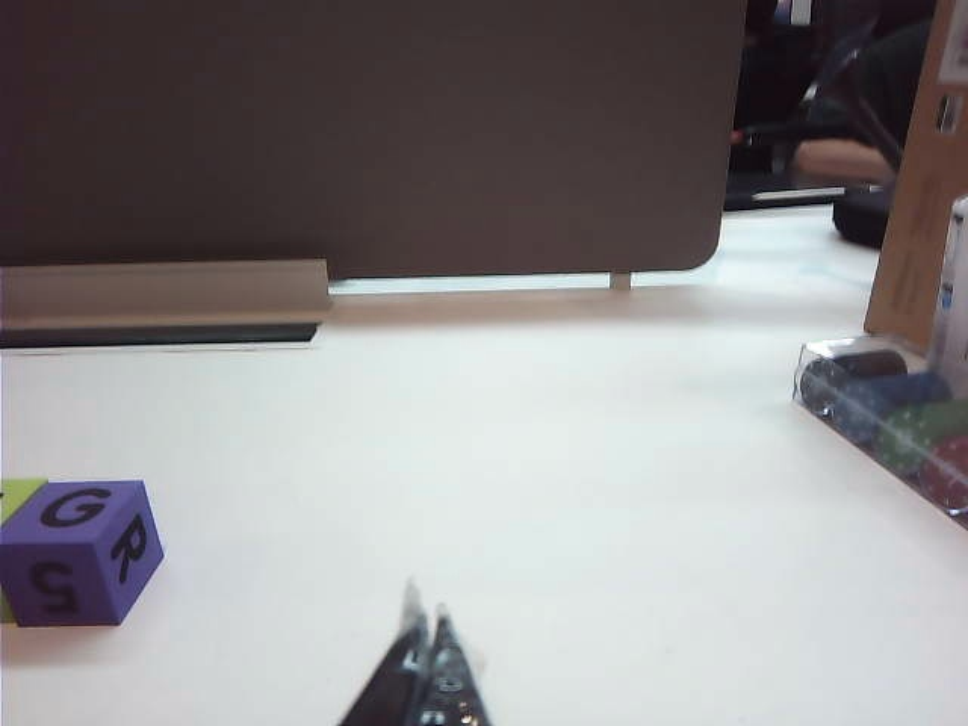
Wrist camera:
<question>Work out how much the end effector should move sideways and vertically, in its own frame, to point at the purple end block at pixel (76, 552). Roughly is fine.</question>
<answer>Move 18 centimeters to the left and 16 centimeters down.</answer>
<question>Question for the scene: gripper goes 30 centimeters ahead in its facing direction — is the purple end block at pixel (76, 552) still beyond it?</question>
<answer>no</answer>
